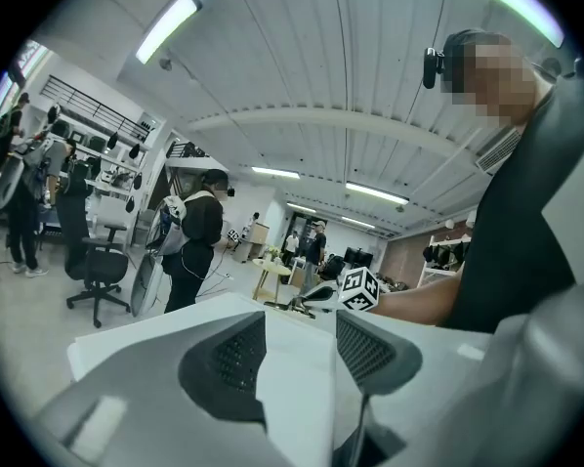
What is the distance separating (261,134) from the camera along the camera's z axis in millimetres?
2503

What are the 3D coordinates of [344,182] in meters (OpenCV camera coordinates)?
(1.218, -1.214, 3.268)

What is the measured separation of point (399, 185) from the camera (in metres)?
2.46

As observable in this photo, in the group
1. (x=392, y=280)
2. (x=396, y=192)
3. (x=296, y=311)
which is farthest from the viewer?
(x=392, y=280)

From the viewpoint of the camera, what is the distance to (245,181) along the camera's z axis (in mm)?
4530

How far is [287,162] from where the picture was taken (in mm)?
3298

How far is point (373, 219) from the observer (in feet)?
14.02

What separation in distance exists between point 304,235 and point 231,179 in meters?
3.09

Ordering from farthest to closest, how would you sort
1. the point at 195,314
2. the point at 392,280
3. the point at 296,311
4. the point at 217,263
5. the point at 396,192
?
the point at 392,280 > the point at 217,263 > the point at 396,192 > the point at 195,314 > the point at 296,311

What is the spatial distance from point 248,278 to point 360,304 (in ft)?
10.09

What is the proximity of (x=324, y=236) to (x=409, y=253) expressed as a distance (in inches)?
112.59

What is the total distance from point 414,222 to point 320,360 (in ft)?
15.57

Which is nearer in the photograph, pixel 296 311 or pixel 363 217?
pixel 296 311

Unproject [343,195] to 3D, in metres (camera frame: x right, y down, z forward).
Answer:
(1.408, -1.047, 3.893)

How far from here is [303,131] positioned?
6.974 ft

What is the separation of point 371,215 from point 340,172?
222.8 cm

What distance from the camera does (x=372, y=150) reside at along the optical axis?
1.97 m

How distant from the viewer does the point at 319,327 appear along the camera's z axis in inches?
79.19

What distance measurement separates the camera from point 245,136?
252.7cm

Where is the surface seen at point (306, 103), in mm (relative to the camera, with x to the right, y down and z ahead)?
(167, -1686, 1554)

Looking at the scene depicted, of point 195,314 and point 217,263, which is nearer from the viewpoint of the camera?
point 195,314

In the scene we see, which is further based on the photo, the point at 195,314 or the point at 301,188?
the point at 301,188

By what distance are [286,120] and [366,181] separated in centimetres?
207.5
